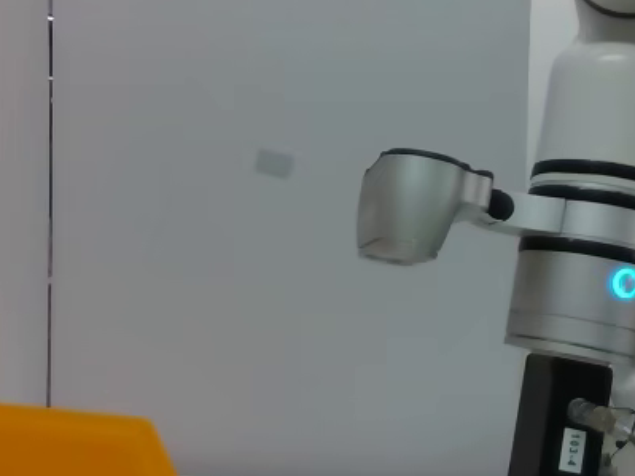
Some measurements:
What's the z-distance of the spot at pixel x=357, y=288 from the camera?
approximately 787 millimeters

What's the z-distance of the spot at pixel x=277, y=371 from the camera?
approximately 799 millimeters

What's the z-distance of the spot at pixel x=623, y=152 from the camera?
approximately 452 millimeters

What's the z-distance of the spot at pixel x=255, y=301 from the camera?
approximately 801 millimeters

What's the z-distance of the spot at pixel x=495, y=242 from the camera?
approximately 771 millimeters

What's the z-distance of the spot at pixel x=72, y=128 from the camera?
approximately 821 millimeters

